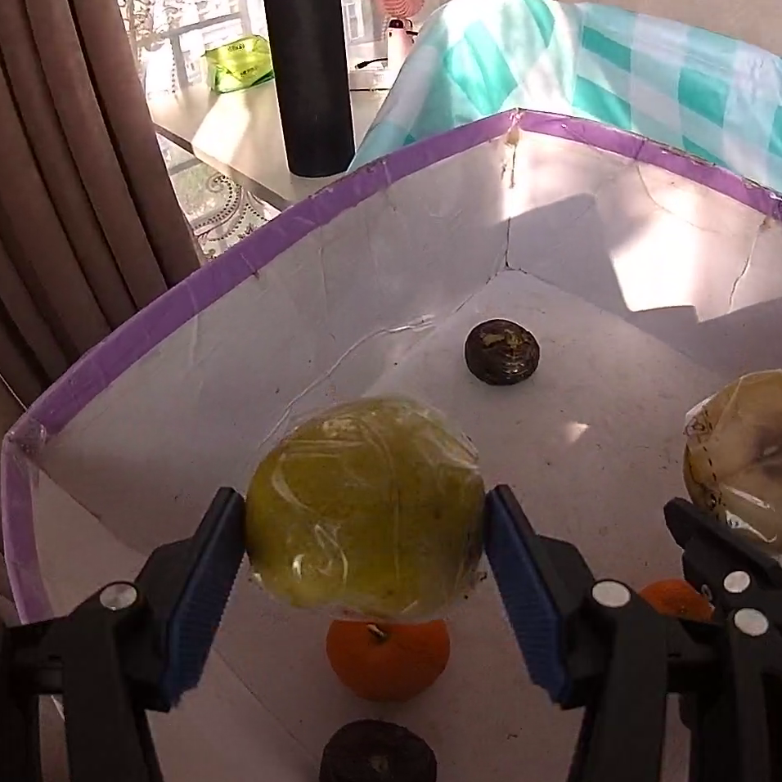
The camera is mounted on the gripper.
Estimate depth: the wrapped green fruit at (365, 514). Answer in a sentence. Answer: The camera is 10.0 cm from the wrapped green fruit at (365, 514).
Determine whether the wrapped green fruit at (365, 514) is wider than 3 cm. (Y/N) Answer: Y
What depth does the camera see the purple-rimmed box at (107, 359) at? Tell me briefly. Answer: 15.5 cm.
